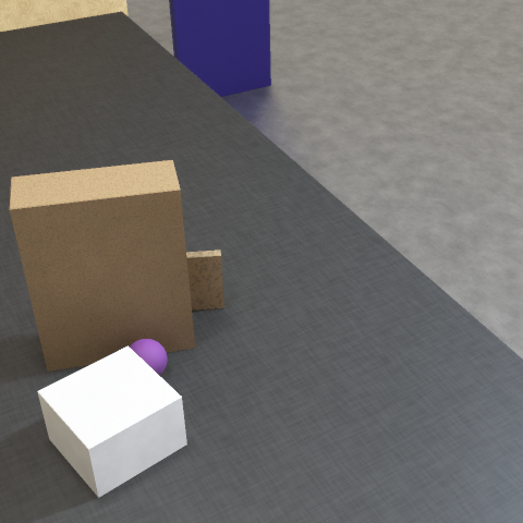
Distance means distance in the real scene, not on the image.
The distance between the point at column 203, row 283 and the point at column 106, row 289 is 0.13 m.
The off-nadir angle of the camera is 54°.
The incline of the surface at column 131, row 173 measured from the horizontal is 0°.
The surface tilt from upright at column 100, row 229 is 0°.
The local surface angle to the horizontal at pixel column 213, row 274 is 90°.
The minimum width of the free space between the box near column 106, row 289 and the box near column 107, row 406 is 0.05 m.
